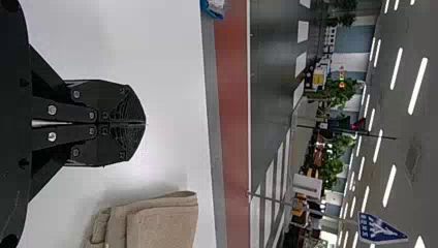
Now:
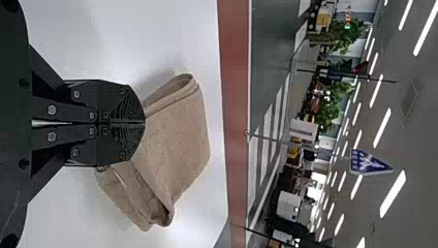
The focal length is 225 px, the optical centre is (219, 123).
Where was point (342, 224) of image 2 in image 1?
out of view
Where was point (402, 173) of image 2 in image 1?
[419, 239]
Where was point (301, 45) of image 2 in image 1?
[299, 102]
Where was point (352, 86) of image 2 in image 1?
[354, 139]
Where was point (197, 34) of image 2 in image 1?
[188, 147]
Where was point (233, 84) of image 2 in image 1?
[234, 144]
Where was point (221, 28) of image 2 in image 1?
[221, 94]
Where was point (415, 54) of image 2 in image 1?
[410, 112]
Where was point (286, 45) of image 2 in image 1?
[285, 102]
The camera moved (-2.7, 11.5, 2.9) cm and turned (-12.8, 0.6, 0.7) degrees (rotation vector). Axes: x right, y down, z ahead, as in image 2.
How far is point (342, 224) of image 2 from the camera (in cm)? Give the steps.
Match in image 1: out of view, so can't triangulate
Depth by eye ≈ 757.3 cm
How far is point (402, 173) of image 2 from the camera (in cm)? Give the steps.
Match in image 1: (419, 239)
Lens distortion: small
With the camera's turn undone = (419, 239) rotated by (12.8, -0.6, -0.7) degrees = (400, 178)
Shift in y = 178 - 173 = 5 px, too small to triangulate
Depth by eye ≈ 413.1 cm
